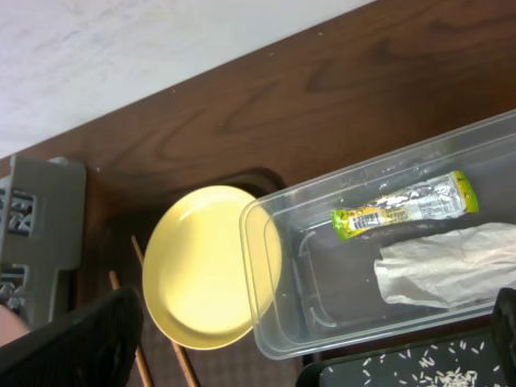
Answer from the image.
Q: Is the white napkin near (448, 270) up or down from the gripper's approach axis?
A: Down.
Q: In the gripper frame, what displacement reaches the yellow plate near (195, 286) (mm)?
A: Left: 143 millimeters, then down: 216 millimeters, then forward: 268 millimeters.
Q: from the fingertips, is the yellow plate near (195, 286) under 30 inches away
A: Yes.
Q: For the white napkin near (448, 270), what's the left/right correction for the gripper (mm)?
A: Right: 122 millimeters.
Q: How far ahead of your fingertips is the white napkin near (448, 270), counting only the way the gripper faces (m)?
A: 0.189 meters.
